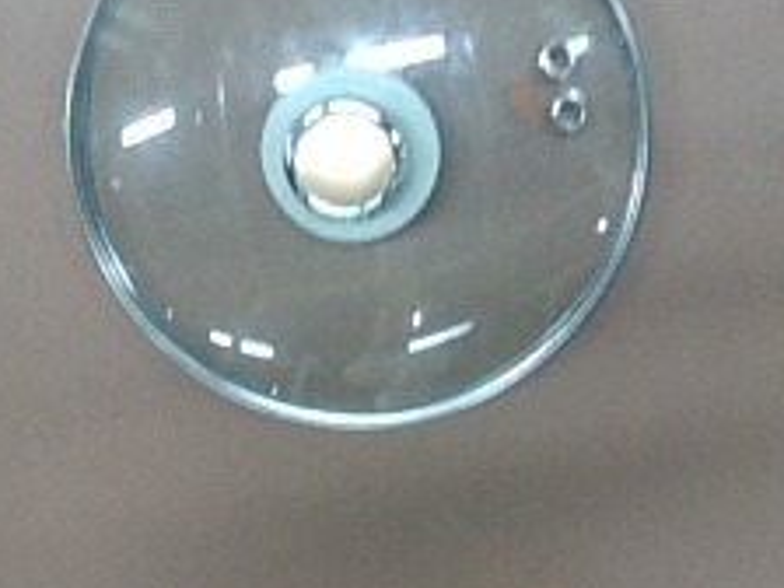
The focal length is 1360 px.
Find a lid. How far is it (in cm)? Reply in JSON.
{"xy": [358, 124], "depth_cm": 51.5}
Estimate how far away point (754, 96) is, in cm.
54.5
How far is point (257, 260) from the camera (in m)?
0.578
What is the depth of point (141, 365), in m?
0.595
